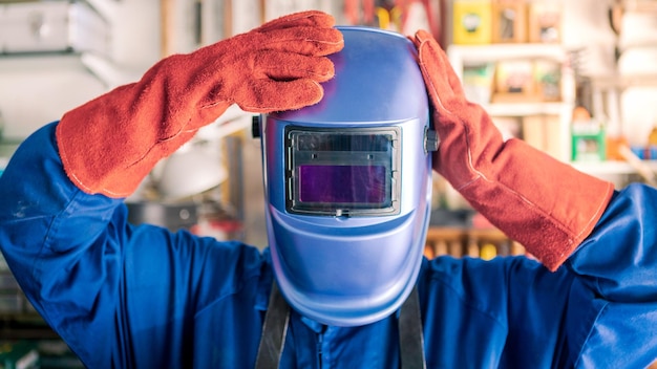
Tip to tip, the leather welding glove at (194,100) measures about 13 in.
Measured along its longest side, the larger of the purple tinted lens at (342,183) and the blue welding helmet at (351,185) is the blue welding helmet.
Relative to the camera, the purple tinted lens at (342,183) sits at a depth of 34 in.
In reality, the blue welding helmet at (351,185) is 7 in wide.
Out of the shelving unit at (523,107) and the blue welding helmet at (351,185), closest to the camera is the blue welding helmet.
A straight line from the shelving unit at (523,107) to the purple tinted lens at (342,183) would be 58 in long.
